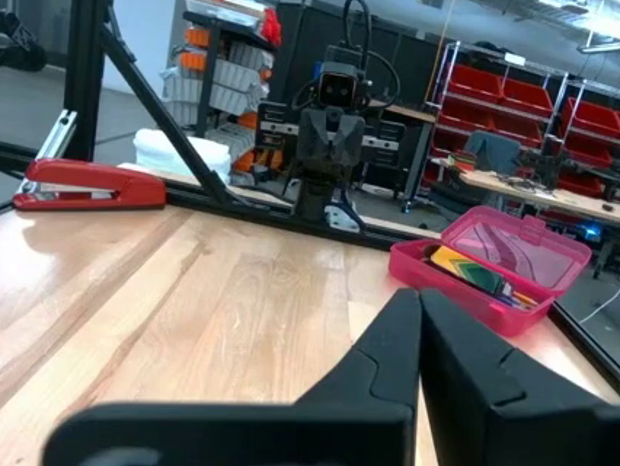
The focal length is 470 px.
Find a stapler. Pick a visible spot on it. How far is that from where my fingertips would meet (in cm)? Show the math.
Where the fingertips would meet: pixel (414, 305), depth ≈ 10.9 cm
Stapler: pixel (67, 185), depth ≈ 60.2 cm
Forward = object depth - fingertip depth = 60.2 - 10.9 = 49.3 cm
Right of the fingertips ≈ -39.8 cm
Down from the fingertips ≈ -6.9 cm
Distance = √(forward² + right² + down²) = √(49.3² + (-39.8)² + (-6.9)²) = 63.7 cm
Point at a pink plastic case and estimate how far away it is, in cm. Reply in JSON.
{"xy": [539, 258], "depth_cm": 76.7}
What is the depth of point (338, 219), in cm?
78.6
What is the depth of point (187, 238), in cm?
62.2
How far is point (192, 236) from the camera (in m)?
0.632
